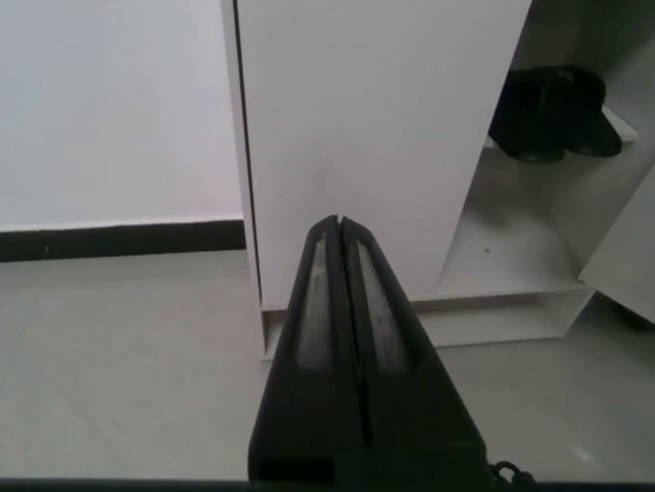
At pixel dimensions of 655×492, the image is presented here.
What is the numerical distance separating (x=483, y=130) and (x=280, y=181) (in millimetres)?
187

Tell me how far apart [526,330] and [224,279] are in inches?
18.41

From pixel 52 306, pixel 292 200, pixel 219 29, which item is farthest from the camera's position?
pixel 52 306

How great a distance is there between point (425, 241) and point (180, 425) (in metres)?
0.382

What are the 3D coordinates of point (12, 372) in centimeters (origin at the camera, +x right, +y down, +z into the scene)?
(-44.0, 17.6, 59.4)

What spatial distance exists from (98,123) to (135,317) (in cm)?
28.7

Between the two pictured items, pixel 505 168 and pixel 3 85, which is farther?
pixel 505 168

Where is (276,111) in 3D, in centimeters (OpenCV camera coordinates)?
(-4.2, -10.7, 35.5)

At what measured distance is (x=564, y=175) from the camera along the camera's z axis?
0.644 meters

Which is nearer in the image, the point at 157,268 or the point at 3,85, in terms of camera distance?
the point at 3,85

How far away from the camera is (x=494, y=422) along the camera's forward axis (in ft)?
1.944

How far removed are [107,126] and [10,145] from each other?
14.1 centimetres

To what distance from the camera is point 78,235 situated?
0.705 metres

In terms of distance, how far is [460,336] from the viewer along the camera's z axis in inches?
25.53

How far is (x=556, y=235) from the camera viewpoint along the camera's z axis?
26.10 inches

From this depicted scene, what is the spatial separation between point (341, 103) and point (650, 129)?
358 millimetres

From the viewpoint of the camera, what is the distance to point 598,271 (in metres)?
0.574

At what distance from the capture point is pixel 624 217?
1.710 ft

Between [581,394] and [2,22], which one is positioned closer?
[2,22]

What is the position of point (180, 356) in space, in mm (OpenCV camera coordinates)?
(-211, 158, 627)

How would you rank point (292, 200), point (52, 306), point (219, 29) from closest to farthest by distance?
point (292, 200) → point (219, 29) → point (52, 306)

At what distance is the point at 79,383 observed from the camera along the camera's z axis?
0.589m

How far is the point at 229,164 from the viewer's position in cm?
66.5
